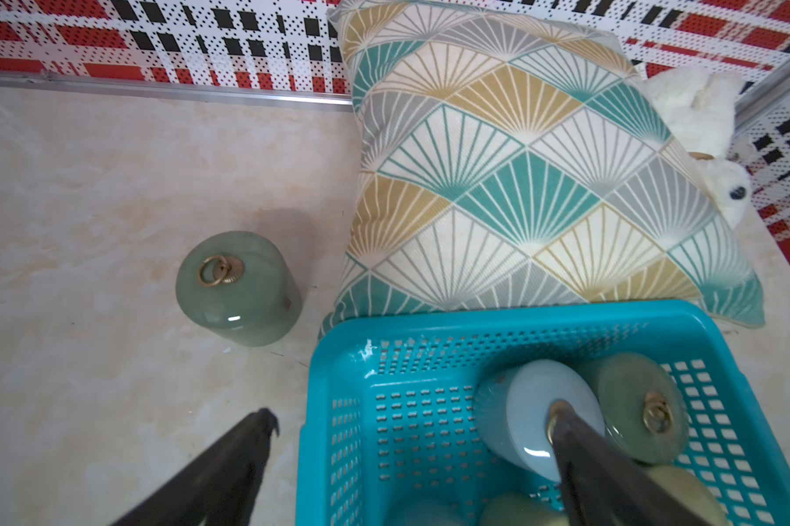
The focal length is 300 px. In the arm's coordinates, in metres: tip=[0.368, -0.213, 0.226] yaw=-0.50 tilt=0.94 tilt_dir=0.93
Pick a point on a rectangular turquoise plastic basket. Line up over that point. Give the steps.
Rectangular turquoise plastic basket: pixel (390, 439)
Spot straight below the gripper: (368, 419)
Offset right in the image ~ 0.022 m
Offset up in the image ~ -0.015 m
Image right, in the arm's axes = (cos(yaw), sin(yaw)) = (cos(-0.50), sin(-0.50)) = (0.878, -0.479)
Image up, in the arm's axes = (-sin(yaw), cos(yaw)) = (0.479, 0.878)
Move = offset right * image right + offset up * image up = 0.022 * (0.878, -0.479) + (-0.015) * (0.479, 0.878) = (0.012, -0.024) m
Goal = tip + move = (0.368, -0.213) + (0.012, -0.024) = (0.380, -0.237) m
Distance to move = sqrt(0.012**2 + (-0.024)**2) = 0.027 m
Lined up before the move (within 0.02 m)? 0.027 >= 0.02, so no
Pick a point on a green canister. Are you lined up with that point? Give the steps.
Green canister: pixel (238, 296)
Spot straight below the gripper: (368, 419)
Offset right in the image ~ -0.108 m
Offset up in the image ~ 0.080 m
Image right, in the arm's axes = (cos(yaw), sin(yaw)) = (cos(-0.50), sin(-0.50)) = (0.878, -0.479)
Image up, in the arm's axes = (-sin(yaw), cos(yaw)) = (0.479, 0.878)
Move = offset right * image right + offset up * image up = -0.108 * (0.878, -0.479) + 0.080 * (0.479, 0.878) = (-0.057, 0.122) m
Goal = tip + move = (0.368, -0.213) + (-0.057, 0.122) = (0.311, -0.091) m
Distance to move = sqrt((-0.057)**2 + 0.122**2) = 0.135 m
Lined up (within 0.02 m)? 0.135 >= 0.02, so no
